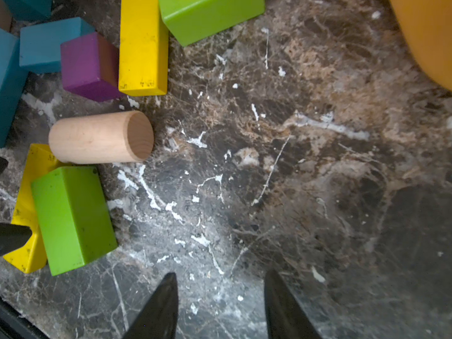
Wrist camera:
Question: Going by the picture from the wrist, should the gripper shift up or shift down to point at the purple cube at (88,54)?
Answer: up

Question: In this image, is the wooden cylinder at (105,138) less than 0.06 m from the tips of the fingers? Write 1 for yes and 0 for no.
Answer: 0

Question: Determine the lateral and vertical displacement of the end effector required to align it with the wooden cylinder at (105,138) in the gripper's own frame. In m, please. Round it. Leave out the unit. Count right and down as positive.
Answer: -0.07, -0.04

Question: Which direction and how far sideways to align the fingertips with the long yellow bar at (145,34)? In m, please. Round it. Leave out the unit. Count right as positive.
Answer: -0.05

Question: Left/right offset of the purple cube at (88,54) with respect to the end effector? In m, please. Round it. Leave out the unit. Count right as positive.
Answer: -0.08

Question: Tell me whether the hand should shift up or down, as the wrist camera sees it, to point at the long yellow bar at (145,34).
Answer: up

